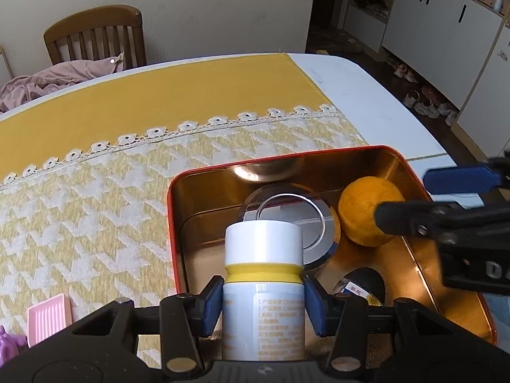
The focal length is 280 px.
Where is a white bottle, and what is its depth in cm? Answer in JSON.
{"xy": [263, 289], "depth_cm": 12.6}
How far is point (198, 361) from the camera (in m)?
0.06
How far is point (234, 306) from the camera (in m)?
0.13
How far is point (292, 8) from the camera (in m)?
0.94
